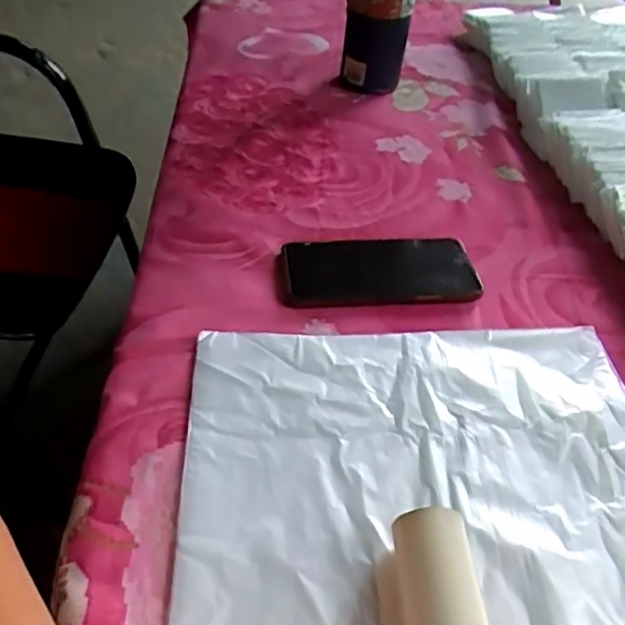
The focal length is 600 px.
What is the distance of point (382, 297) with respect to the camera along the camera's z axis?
0.484 metres

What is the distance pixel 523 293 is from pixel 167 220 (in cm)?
32.4

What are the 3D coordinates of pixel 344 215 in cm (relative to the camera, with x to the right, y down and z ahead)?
(3.1, -9.2, 56.7)

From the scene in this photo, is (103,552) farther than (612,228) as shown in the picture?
No

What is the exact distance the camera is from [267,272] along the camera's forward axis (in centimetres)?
50.8

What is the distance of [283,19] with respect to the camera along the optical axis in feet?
2.708

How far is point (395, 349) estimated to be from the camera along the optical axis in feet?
1.457

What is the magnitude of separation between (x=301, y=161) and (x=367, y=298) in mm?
206

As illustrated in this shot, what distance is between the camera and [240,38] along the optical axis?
0.794m

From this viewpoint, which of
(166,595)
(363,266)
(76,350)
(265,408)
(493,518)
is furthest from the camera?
(76,350)

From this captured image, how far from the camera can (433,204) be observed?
0.590 meters

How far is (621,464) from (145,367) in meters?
0.327

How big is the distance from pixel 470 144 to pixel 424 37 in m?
0.300

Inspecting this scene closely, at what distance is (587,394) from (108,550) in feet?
1.078

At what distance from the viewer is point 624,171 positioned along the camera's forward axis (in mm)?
562

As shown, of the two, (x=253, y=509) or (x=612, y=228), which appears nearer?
(x=253, y=509)

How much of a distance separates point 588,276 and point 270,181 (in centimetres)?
31.0

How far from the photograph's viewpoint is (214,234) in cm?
53.5

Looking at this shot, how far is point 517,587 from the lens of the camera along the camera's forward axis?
32.4cm

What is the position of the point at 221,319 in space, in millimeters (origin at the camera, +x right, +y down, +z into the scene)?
(-69, 6, 456)

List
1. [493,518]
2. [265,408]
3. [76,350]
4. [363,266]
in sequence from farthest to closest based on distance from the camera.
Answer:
[76,350], [363,266], [265,408], [493,518]

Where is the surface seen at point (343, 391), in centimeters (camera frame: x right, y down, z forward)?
(2.2, 5.6, 41.8)

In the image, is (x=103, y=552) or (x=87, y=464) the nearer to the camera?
(x=103, y=552)
